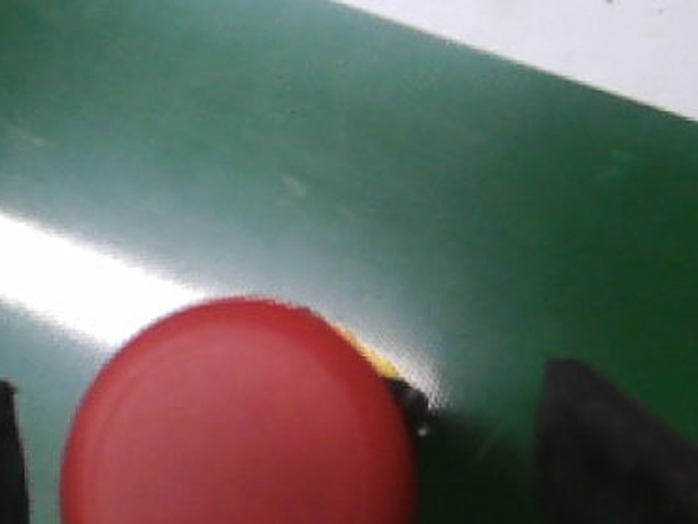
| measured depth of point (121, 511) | 96 mm |
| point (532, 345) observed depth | 174 mm |
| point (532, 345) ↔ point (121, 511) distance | 97 mm |
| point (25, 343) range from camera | 180 mm |
